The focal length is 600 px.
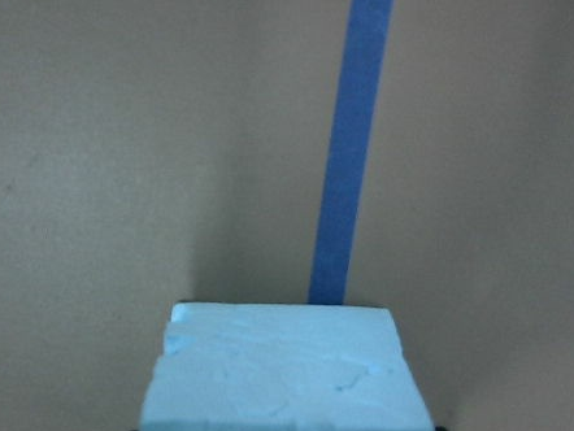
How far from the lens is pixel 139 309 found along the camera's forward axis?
171mm

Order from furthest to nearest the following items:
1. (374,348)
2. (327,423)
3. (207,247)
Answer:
(207,247) > (374,348) > (327,423)

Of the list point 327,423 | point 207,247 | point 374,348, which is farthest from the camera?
point 207,247

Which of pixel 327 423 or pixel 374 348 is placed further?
pixel 374 348

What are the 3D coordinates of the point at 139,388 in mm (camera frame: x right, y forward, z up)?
(-44, 178, -52)

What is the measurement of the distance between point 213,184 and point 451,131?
63 mm

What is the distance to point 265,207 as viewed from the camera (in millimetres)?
164

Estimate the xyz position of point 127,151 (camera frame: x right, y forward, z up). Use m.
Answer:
(-0.042, 0.159, 0.017)

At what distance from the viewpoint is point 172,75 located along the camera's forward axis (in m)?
0.154

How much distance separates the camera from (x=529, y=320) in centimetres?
17.5

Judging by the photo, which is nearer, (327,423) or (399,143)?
(327,423)

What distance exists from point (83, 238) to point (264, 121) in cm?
6.0

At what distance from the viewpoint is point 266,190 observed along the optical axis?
0.533 ft

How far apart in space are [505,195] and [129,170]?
10.0 centimetres

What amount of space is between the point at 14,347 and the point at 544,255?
15.4 cm

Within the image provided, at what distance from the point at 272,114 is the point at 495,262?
73 millimetres

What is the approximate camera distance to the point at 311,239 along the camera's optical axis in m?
0.167

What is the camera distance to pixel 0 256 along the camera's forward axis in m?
0.166

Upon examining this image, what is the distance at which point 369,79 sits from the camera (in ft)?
0.510

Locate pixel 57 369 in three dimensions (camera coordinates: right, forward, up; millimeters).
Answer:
(-69, 176, -46)

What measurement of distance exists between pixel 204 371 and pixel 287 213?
0.170ft

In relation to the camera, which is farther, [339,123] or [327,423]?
[339,123]

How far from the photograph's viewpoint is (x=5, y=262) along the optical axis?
16.6cm
